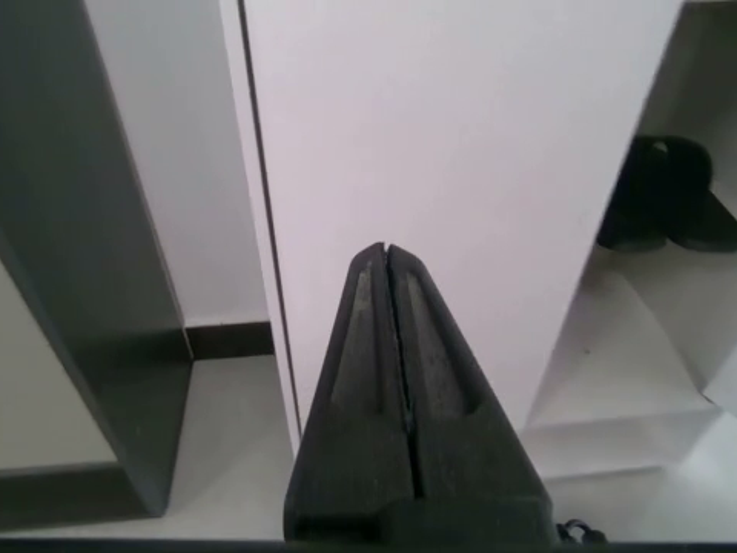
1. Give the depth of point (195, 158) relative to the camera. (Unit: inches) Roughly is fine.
~25 in
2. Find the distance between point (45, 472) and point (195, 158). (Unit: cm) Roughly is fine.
~41 cm
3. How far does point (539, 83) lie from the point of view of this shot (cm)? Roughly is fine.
~33 cm
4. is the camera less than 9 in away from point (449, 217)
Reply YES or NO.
NO
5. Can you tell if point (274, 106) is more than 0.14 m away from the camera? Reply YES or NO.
YES
